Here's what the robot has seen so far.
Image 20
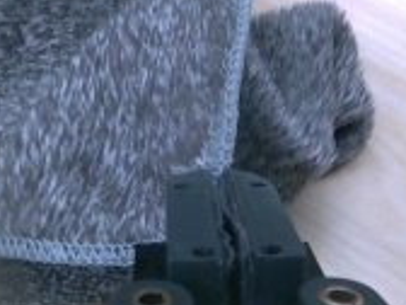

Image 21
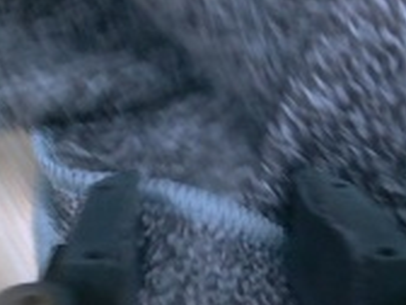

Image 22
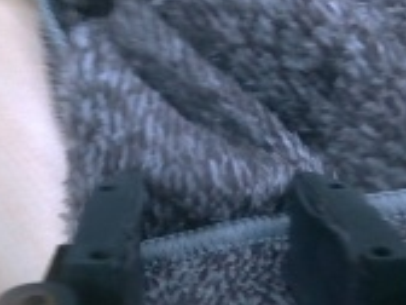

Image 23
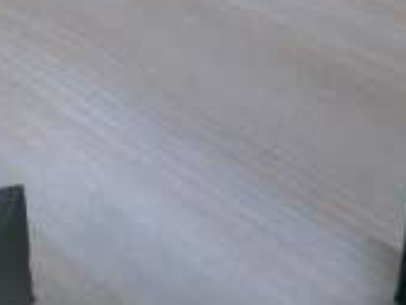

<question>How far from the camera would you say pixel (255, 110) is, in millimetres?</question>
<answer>around 134 millimetres</answer>
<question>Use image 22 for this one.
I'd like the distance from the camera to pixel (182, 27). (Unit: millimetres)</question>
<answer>around 159 millimetres</answer>
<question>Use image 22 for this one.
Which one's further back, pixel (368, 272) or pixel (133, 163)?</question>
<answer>pixel (133, 163)</answer>
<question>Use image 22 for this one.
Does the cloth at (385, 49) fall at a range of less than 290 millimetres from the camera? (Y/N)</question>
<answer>Y</answer>
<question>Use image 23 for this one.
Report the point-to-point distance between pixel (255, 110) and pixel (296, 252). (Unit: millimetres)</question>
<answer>around 39 millimetres</answer>
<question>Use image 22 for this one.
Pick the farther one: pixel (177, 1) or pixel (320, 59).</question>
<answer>pixel (177, 1)</answer>
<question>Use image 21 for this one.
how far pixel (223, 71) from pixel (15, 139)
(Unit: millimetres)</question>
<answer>around 55 millimetres</answer>
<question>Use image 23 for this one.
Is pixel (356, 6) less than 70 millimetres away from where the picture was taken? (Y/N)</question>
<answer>N</answer>
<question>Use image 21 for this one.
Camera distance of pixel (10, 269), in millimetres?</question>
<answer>around 116 millimetres</answer>
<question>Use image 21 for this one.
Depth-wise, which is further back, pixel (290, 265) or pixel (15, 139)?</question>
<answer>pixel (15, 139)</answer>
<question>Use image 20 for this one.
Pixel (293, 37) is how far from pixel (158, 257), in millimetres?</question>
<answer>around 107 millimetres</answer>
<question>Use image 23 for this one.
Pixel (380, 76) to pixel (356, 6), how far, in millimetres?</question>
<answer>around 25 millimetres</answer>
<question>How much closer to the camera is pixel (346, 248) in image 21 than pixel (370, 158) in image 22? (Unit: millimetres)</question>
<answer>43 millimetres</answer>
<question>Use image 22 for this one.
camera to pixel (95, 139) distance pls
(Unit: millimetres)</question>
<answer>around 124 millimetres</answer>
